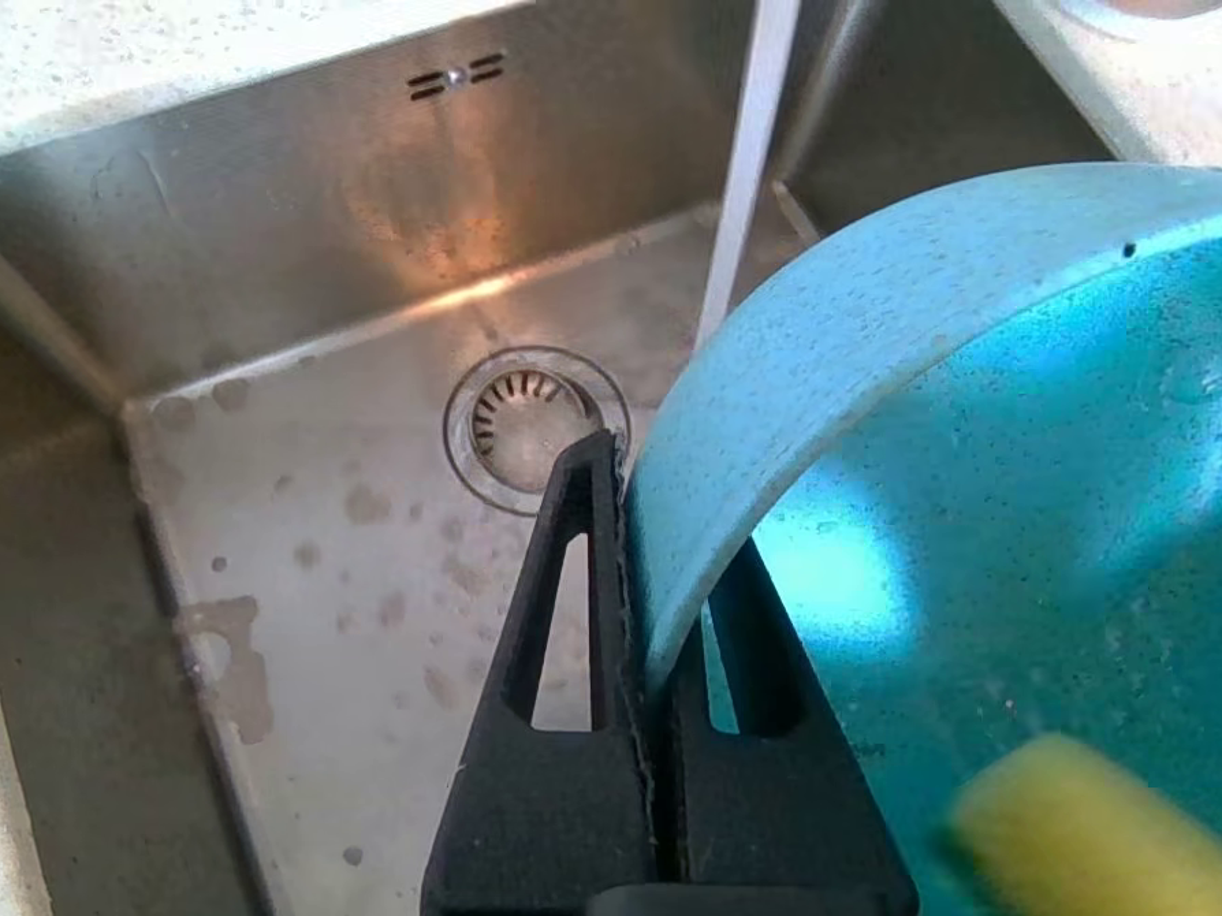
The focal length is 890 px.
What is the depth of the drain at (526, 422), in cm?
58.3
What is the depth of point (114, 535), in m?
0.449
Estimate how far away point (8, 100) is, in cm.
36.5
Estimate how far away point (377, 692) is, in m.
0.495
